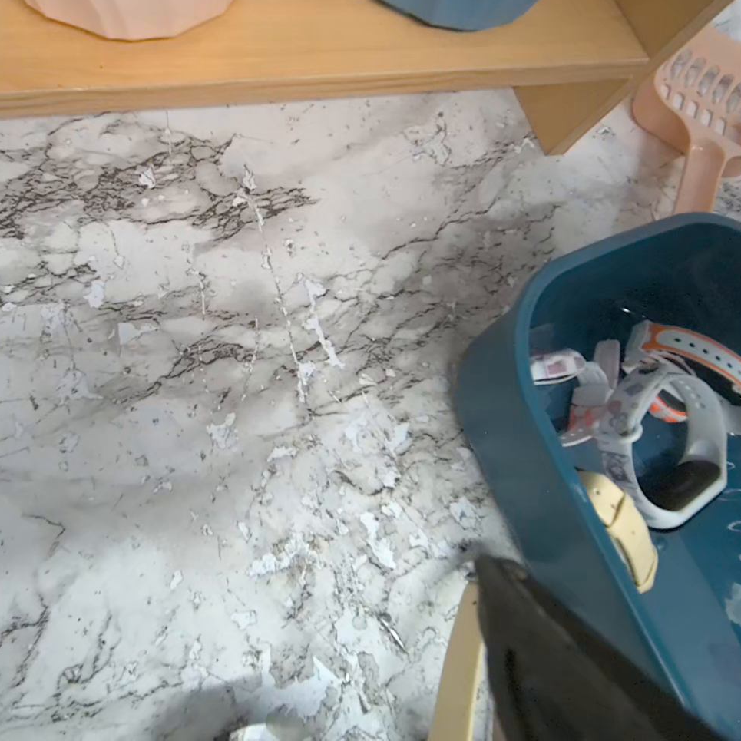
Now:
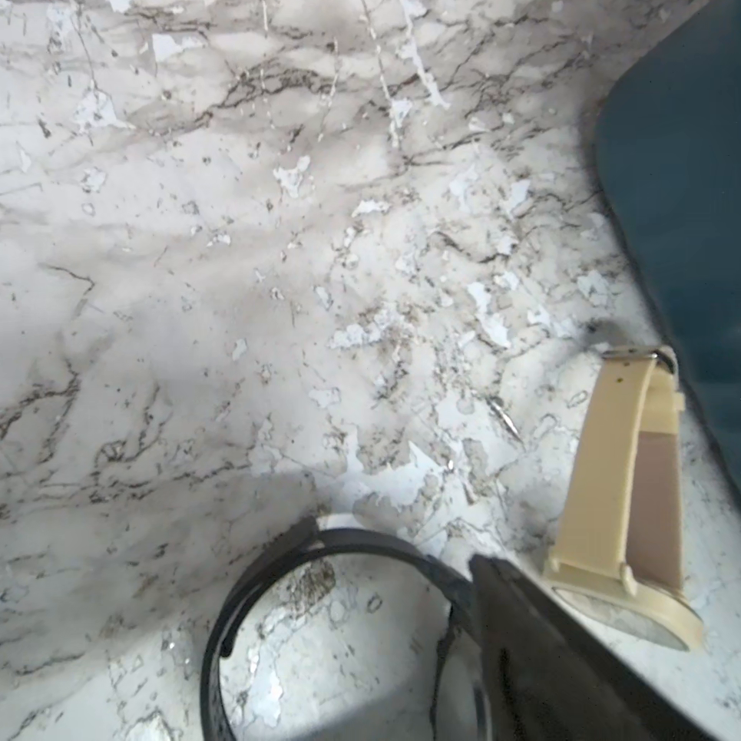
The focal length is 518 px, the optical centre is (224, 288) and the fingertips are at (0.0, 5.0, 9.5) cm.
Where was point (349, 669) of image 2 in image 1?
out of view
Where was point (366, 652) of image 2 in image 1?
out of view
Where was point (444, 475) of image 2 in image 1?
[342, 687]
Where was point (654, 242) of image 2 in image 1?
[499, 481]
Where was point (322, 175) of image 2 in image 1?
[244, 428]
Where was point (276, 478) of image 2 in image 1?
[202, 694]
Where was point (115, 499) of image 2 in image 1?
[72, 718]
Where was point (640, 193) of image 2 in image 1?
[484, 442]
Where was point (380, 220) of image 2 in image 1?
[289, 463]
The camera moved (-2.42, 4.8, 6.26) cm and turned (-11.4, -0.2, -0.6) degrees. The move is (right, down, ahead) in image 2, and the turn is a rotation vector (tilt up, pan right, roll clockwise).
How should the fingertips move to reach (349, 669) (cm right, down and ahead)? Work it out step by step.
Match in image 1: out of view, so can't triangulate
Depth by eye: about 14.9 cm
Right of the camera: about 3.6 cm
Down from the camera: about 10.3 cm
From the fingertips = (right, down, depth) - fingertips = (3.6, 10.3, 14.9) - (0.0, 5.0, 9.5) = (3.6, 5.3, 5.4) cm
Would closing now pinch that exact spot? no
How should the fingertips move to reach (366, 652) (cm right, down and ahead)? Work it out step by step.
Match in image 1: out of view, so can't triangulate
Depth by eye: about 15.0 cm
Right of the camera: about 4.1 cm
Down from the camera: about 9.9 cm
From the fingertips = (right, down, depth) - fingertips = (4.1, 9.9, 15.0) - (0.0, 5.0, 9.5) = (4.1, 4.9, 5.5) cm
Would closing now pinch that exact spot? no
